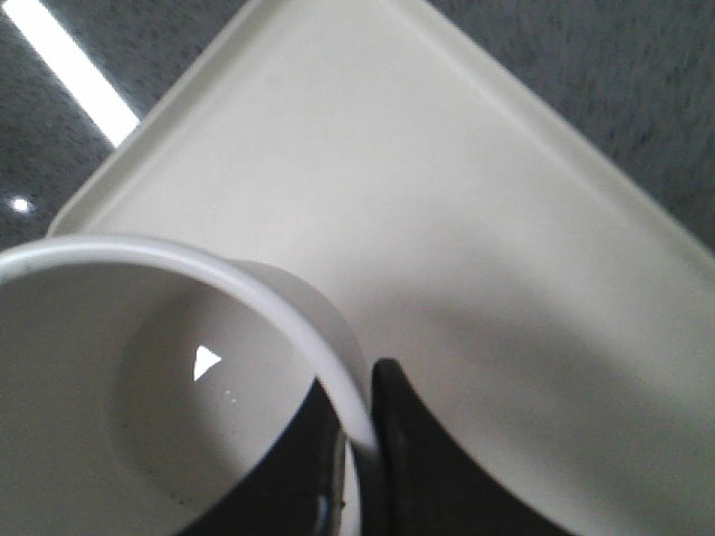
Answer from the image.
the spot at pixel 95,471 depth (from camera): 14.6 cm.
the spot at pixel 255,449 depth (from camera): 17.1 cm.
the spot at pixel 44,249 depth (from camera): 9.0 cm.
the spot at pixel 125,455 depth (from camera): 15.7 cm.
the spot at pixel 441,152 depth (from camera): 24.4 cm.
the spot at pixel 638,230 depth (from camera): 21.7 cm.
